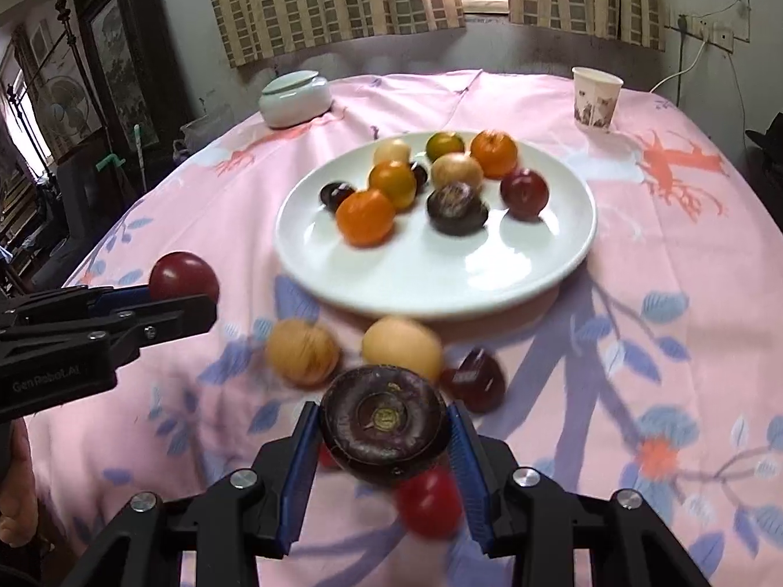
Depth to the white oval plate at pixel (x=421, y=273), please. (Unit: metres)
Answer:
0.25 metres
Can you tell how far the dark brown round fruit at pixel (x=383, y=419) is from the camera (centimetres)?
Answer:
11 centimetres
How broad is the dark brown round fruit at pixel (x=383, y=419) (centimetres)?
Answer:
4 centimetres
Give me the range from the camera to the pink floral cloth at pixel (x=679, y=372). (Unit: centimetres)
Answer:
16 centimetres
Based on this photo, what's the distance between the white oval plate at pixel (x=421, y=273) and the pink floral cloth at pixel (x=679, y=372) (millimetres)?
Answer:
188 millimetres
